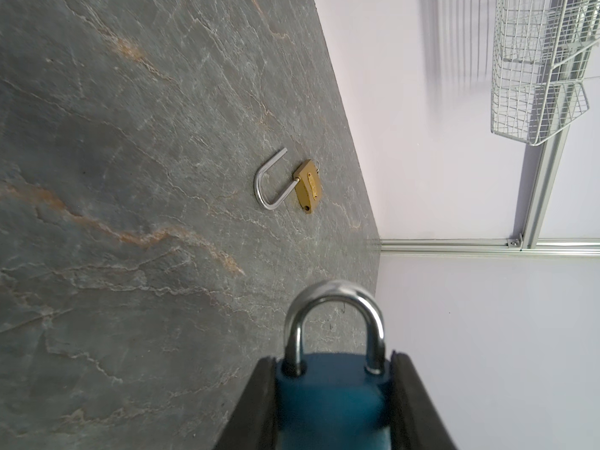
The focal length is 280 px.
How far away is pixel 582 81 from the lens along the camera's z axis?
1.382 feet

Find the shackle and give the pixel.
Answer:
(334, 301)

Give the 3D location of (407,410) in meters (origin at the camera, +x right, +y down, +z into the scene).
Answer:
(0.027, 0.042, 0.069)

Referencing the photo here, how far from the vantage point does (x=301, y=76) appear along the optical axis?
400 mm

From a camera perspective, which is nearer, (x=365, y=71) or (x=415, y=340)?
(x=365, y=71)

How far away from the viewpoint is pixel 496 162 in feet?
1.96

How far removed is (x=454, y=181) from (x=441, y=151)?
3.80 inches

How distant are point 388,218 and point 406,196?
94 mm

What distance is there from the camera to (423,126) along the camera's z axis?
22.94 inches

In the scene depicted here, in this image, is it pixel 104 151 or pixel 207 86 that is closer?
pixel 104 151

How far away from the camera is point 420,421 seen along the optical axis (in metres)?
0.07

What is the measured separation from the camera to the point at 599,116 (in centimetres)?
45.4

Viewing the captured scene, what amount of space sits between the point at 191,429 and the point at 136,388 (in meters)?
0.06

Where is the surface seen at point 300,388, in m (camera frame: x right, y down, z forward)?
(0.001, 0.042, 0.080)

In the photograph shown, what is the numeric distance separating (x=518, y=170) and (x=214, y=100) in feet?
2.17

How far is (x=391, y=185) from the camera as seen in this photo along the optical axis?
721 mm

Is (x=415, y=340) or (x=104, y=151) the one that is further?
(x=415, y=340)

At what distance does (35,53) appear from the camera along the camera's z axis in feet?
0.49
